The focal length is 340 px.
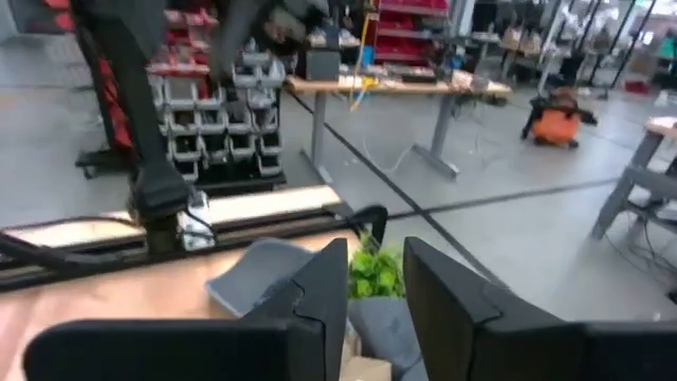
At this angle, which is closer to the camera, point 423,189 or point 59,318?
point 59,318

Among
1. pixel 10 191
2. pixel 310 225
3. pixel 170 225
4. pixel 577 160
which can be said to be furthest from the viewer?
pixel 577 160

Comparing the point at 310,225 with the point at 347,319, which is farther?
the point at 310,225

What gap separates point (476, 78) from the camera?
9.641 feet

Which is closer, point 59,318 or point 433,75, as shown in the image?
point 59,318

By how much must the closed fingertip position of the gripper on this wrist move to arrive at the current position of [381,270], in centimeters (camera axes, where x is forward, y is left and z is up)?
(30.6, -4.0, -7.7)

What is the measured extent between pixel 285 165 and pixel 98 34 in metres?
2.358

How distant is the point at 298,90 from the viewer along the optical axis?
7.260ft

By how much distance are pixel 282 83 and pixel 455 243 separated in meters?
1.535

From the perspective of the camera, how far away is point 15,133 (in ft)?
9.157

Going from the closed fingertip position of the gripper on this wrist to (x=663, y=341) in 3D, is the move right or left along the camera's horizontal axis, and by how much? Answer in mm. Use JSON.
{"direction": "right", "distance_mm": 22}

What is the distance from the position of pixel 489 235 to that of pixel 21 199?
117.58 inches

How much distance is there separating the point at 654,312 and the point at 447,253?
3.615ft

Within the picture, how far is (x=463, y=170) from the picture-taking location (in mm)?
3168

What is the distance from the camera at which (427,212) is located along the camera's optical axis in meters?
2.479

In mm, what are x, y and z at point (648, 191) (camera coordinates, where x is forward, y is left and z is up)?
(2094, -1940, 7)

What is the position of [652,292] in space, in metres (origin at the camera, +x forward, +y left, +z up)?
(1.941, -1.816, -0.584)

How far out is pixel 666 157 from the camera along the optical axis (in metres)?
2.198

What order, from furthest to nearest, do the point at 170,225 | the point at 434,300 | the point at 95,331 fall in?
the point at 170,225 → the point at 434,300 → the point at 95,331

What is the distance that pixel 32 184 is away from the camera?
7.184 ft

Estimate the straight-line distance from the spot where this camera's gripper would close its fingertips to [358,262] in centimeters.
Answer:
31.9

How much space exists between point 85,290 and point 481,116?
4.931 m

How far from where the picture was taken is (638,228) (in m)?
2.504

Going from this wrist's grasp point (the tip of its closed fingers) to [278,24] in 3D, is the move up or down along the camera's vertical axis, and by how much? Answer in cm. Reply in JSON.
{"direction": "up", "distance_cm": 14.6}

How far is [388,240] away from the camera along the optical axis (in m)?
2.138

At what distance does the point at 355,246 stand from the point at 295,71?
1.936m

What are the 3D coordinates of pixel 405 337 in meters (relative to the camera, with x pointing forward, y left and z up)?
(0.332, -0.065, -0.143)
